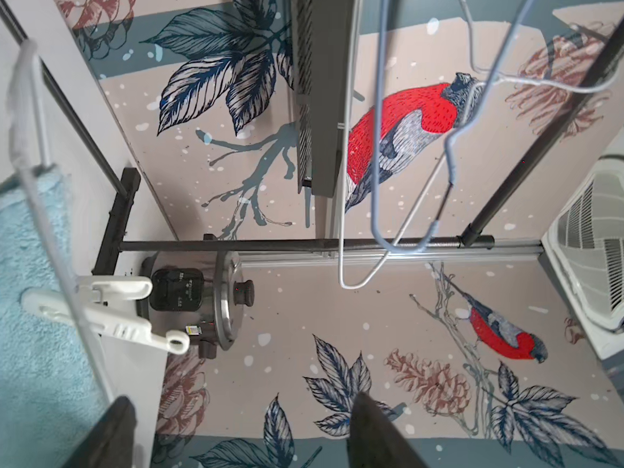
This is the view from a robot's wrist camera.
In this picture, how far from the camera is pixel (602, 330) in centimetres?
256.0 centimeters.
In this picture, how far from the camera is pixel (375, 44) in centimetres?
59.9 centimeters.
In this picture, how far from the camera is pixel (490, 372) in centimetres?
88.3 centimeters.
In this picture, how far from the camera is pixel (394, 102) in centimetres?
69.6 centimeters.
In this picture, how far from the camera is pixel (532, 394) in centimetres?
85.9 centimeters.
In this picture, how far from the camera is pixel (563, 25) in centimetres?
62.2 centimeters.
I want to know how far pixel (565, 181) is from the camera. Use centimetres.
91.1 centimeters.
